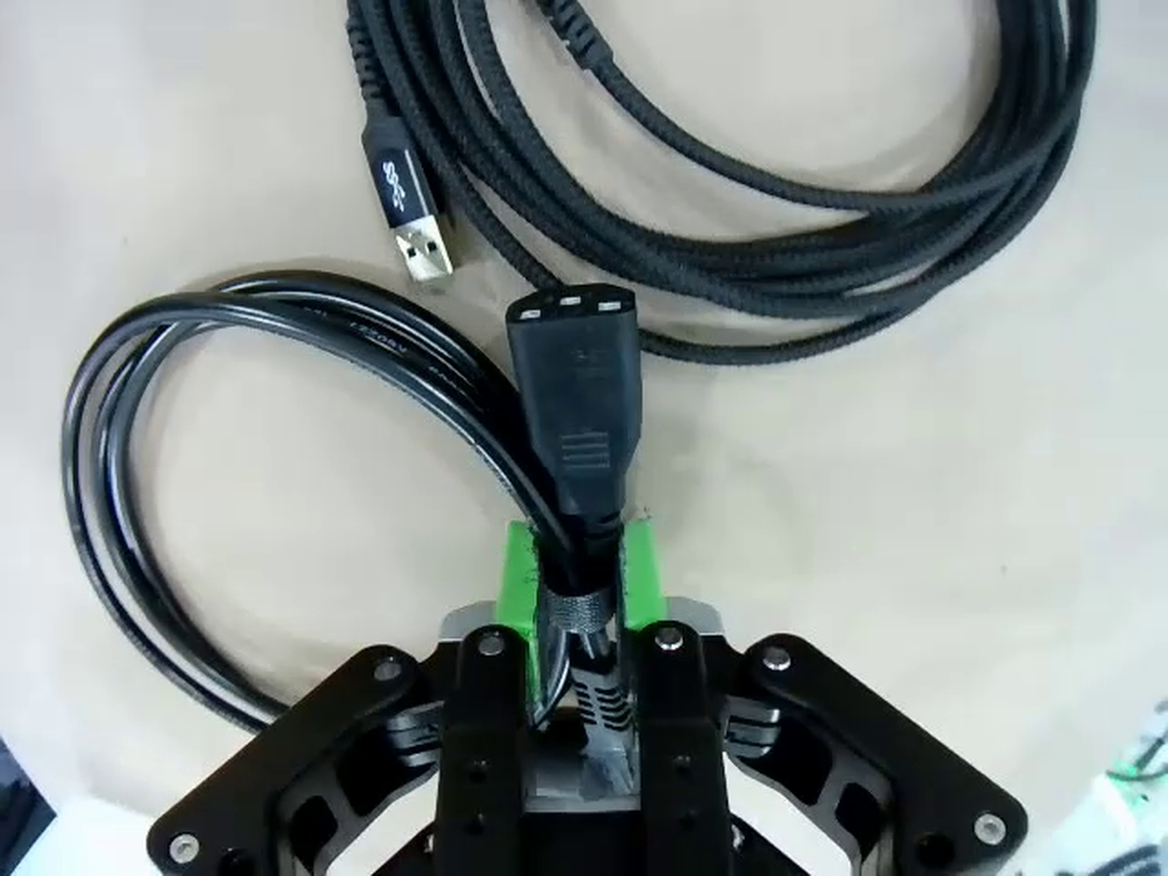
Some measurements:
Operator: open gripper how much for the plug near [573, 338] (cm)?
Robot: 2.2 centimetres
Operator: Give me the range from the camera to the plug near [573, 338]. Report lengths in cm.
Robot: 11.5 centimetres
